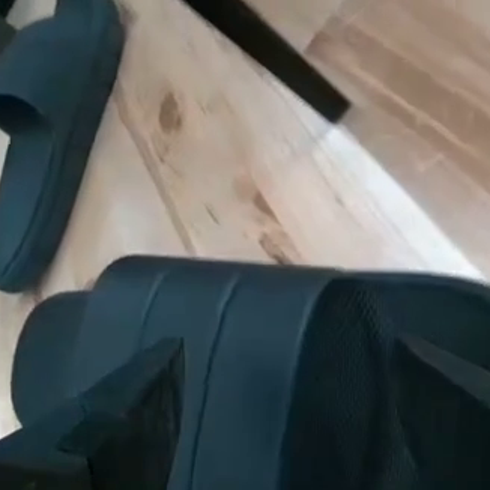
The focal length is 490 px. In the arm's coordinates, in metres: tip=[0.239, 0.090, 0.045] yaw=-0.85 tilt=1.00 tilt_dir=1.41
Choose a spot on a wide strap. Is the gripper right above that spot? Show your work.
Wide strap: pixel (275, 375)
Going straight down, the gripper lands at: (353, 367)
Error right in the picture ≈ -0.013 m
Error up in the picture ≈ -0.002 m
Picture right, in the arm's axes = (cos(yaw), sin(yaw)) = (cos(-0.85), sin(-0.85)) = (0.660, -0.751)
Picture up, in the arm's axes = (-sin(yaw), cos(yaw)) = (0.751, 0.660)
Move = error right × picture right + error up × picture up = -0.013 × (0.660, -0.751) + (-0.002) × (0.751, 0.660) = (-0.010, 0.008) m
Target = tip + move = (0.239, 0.090) + (-0.010, 0.008) = (0.229, 0.098) m
Length of the move = √((-0.010)² + 0.008²) = 0.013 m
Lined up (within 0.02 m)? 0.013 < 0.02, so yes
